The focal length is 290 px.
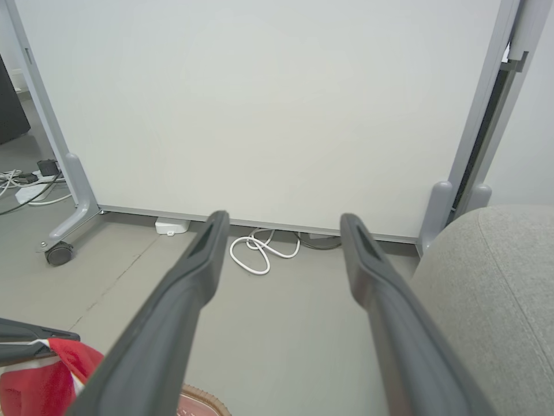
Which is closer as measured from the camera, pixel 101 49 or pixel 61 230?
pixel 101 49

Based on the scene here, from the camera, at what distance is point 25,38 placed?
0.632m

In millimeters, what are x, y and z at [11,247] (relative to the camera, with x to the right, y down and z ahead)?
(-789, 116, 835)

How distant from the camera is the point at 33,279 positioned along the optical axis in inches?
28.58

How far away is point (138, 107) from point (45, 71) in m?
0.244

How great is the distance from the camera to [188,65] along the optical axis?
590 mm

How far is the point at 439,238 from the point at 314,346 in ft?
1.061

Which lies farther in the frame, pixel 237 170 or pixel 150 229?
pixel 150 229

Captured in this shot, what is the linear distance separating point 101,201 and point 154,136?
12.85 inches

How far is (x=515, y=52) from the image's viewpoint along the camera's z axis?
0.460 meters

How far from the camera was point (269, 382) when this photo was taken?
505 mm

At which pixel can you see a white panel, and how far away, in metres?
[266, 104], 0.601 metres

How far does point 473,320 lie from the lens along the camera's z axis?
0.838 ft

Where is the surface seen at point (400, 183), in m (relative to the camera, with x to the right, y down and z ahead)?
(0.279, -0.056, 0.635)

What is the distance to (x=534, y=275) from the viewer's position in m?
0.241

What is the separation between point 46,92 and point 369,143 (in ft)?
2.616

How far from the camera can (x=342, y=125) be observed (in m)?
0.592

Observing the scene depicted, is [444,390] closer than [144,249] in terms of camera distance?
Yes
